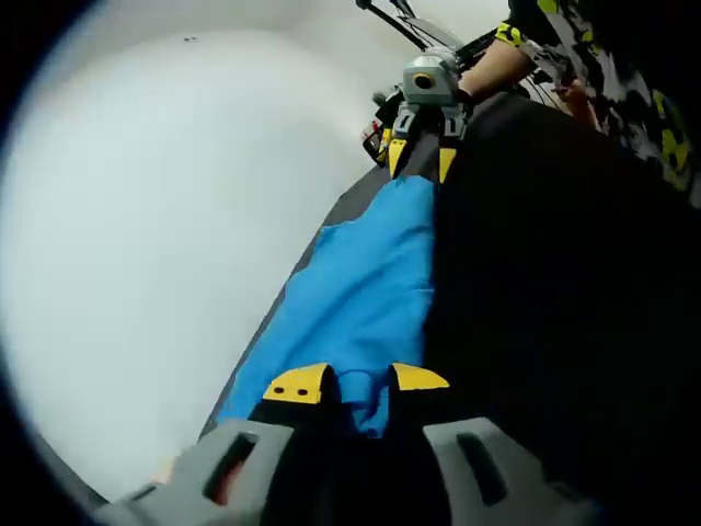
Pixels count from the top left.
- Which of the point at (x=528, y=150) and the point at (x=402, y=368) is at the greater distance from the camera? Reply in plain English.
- Looks like the point at (x=528, y=150).
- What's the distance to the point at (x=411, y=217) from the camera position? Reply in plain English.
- Its depth is about 200 millimetres.
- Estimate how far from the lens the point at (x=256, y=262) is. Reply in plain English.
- It's roughly 595 millimetres from the lens.
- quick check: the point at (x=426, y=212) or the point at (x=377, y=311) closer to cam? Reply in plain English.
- Going with the point at (x=377, y=311).
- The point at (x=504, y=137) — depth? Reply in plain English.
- It's roughly 199 millimetres from the lens.
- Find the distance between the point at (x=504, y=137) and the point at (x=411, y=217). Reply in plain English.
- 162 millimetres or so.
